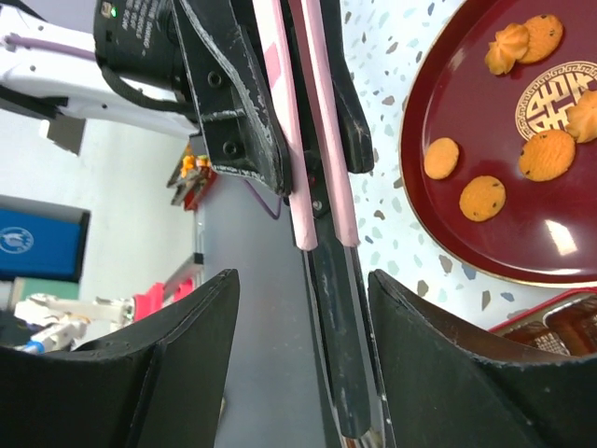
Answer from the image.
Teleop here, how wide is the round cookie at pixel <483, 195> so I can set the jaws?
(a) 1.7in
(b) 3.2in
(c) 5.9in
(a)
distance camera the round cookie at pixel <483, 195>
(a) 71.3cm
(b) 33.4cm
(b)
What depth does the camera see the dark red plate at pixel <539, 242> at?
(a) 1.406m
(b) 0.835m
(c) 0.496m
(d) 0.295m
(d)
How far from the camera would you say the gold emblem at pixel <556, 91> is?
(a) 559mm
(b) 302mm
(b)
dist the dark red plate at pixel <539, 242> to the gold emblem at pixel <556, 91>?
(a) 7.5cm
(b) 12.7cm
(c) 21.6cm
(b)
